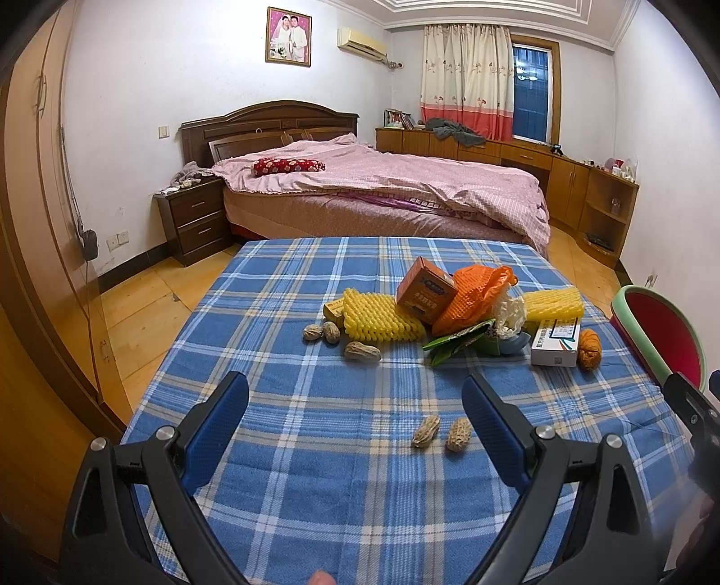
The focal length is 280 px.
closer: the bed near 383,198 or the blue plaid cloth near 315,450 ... blue plaid cloth
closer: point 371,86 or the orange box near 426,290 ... orange box near 426,290
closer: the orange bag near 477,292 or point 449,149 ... orange bag near 477,292
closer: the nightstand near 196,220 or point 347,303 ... point 347,303
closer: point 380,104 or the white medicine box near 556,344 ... white medicine box near 556,344
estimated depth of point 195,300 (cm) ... 129.8
